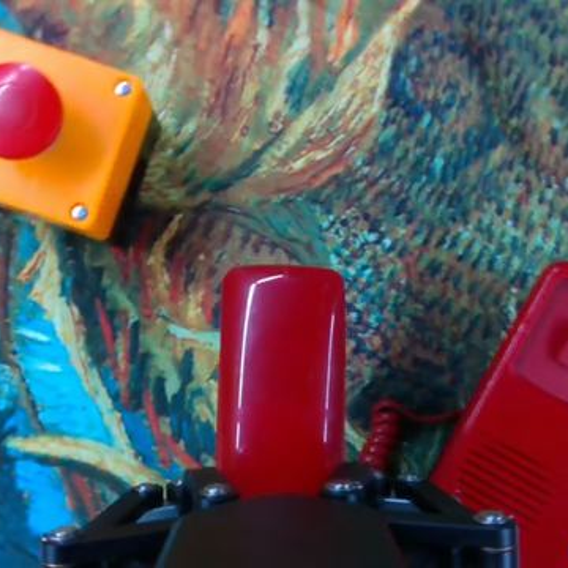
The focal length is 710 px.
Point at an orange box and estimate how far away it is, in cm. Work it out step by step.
Position in the image: (44, 158)
Edge pixels: (14, 209), (69, 54)
Apparent span = √((69 - 14)² + (209 - 54)²) = 164 px
Real span ≈ 7.2 cm
Distance = focal length · real span / apparent span = 710 · 7.2 / 164 = 31.2 cm
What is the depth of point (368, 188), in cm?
37.7
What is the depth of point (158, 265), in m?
0.374
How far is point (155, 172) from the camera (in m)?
0.377
